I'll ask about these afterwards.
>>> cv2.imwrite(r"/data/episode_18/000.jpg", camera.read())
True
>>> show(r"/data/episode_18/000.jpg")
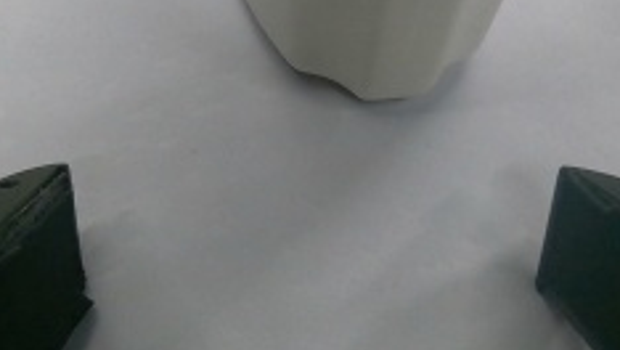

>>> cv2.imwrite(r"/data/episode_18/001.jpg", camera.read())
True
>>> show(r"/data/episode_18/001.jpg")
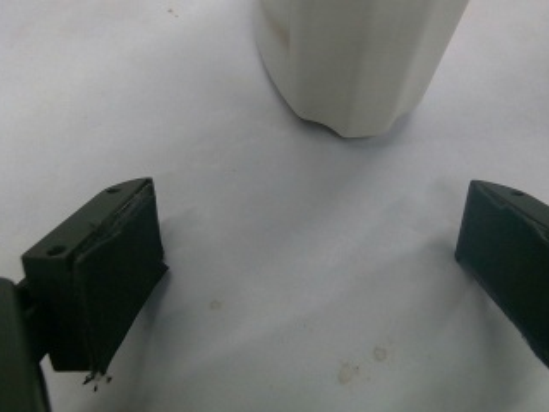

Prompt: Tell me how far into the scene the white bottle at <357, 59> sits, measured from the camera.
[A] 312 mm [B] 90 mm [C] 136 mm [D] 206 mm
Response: [B] 90 mm

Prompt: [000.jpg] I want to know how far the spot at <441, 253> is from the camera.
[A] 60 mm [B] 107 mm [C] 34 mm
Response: [B] 107 mm

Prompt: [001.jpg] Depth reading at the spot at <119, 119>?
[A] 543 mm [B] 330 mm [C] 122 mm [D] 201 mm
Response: [C] 122 mm

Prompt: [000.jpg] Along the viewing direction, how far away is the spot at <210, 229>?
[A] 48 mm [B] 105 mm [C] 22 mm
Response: [B] 105 mm

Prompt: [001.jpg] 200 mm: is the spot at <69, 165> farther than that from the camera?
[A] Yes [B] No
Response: [B] No

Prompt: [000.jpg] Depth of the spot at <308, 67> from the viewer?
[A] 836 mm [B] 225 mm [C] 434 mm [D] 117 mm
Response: [D] 117 mm

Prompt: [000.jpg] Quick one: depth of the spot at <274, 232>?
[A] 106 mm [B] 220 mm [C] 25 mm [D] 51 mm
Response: [A] 106 mm

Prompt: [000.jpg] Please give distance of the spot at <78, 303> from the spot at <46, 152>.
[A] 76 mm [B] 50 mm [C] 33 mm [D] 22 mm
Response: [C] 33 mm

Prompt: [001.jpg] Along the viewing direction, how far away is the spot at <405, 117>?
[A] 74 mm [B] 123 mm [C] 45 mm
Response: [B] 123 mm

